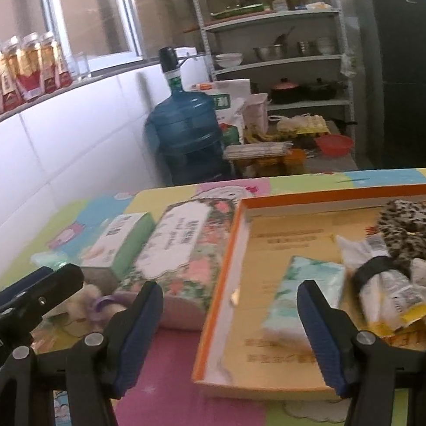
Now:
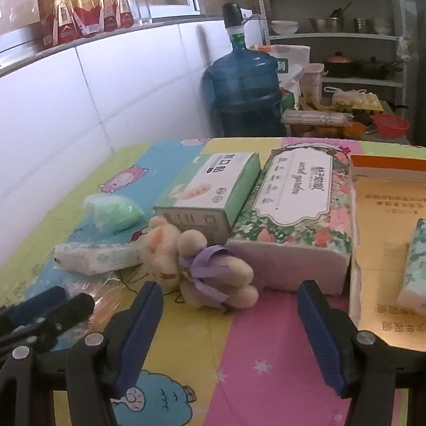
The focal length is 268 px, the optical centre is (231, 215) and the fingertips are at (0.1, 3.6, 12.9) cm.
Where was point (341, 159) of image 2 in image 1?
[221, 208]
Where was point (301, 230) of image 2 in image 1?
[161, 282]
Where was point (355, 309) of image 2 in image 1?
[220, 344]
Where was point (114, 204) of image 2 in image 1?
[51, 262]
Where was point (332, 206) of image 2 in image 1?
[193, 257]
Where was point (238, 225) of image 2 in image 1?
[122, 279]
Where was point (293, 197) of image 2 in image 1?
[164, 252]
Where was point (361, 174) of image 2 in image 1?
[256, 215]
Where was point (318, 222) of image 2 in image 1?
[176, 274]
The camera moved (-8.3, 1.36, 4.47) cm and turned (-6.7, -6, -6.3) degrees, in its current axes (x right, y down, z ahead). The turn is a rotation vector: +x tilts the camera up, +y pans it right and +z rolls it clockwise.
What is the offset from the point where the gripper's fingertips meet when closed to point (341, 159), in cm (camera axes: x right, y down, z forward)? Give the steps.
Same point in image 1: (221, 208)
Lens distortion: too large to triangulate
Depth ≈ 23.5 cm
Right of the camera ≈ 10.4 cm
Down from the camera ≈ -5.4 cm
Offset = (right, down, depth) - fingertips = (10.4, -5.4, 23.5) - (0.1, 3.6, 12.9) = (10.3, -9.0, 10.6) cm
Between the fingers? no
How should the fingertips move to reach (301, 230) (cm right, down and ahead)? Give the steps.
Same point in image 1: (161, 282)
Lens distortion: small
Without the rotation = (161, 282) rotated by (6.7, 6, 6.3) degrees = (186, 242)
Parallax in x = 186 - 301 = -115 px
Pixels from centre = 186 - 231 = -45 px
Depth = (focal length · move right - pixels from centre · move ahead) / parallax = (268 · (-8.3) - (-45) · 4.47) / (-115) = (-2224.4 - (-201.15)) / (-115) = -2023.25 / (-115) = 17.6 cm
Right of the camera = (x - centre x) · depth / focal length = (301 - 231) · 17.6 / 268 = 4.6 cm
Down from the camera = (y - centre y) · depth / focal length = (230 - 215) · 17.6 / 268 = 1.0 cm
Offset = (right, down, depth) - fingertips = (4.6, 1.0, 17.6) - (0.1, 3.6, 12.9) = (4.5, -2.6, 4.7) cm
Between the fingers? no
